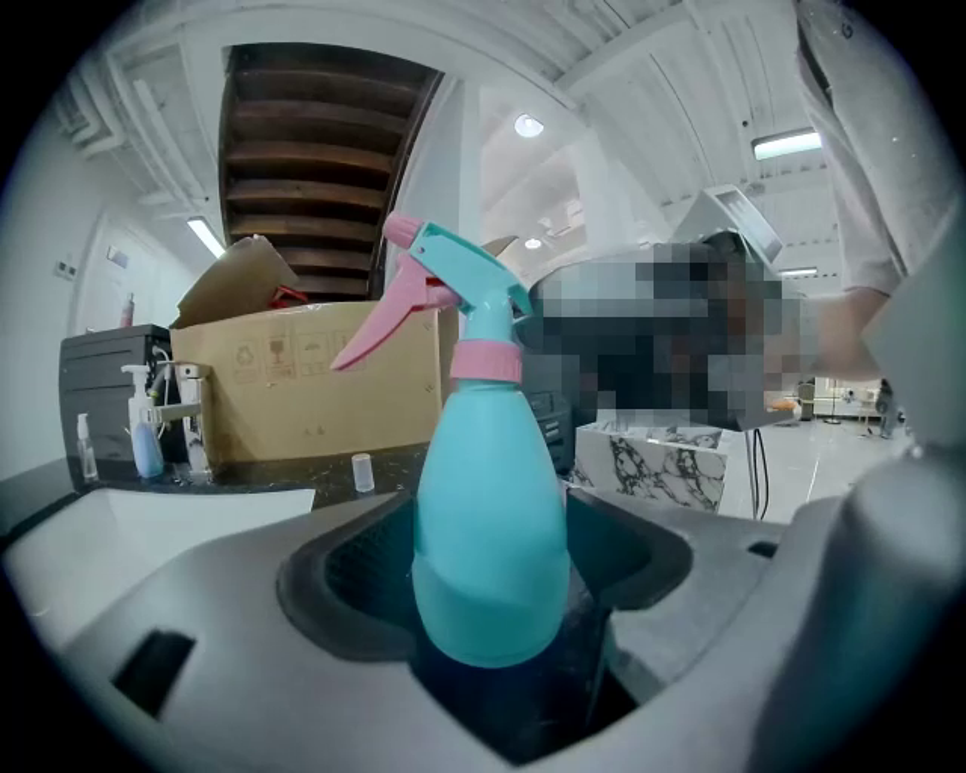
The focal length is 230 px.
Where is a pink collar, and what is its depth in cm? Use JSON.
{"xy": [486, 358], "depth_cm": 8.0}
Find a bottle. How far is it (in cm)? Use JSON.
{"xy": [491, 515], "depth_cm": 6.9}
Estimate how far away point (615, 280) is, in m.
0.08
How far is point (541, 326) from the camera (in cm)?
10.4
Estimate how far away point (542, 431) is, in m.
1.04
